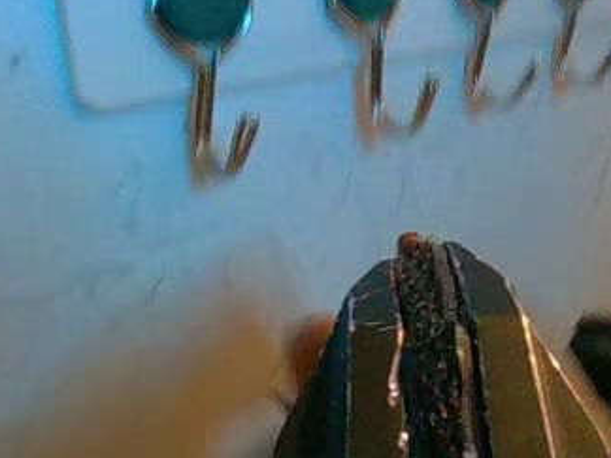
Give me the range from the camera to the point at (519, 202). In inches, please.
9.1 inches

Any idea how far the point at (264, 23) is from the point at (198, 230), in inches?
1.8 inches

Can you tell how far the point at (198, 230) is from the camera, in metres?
0.159 metres

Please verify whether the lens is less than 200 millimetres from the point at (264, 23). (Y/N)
Y

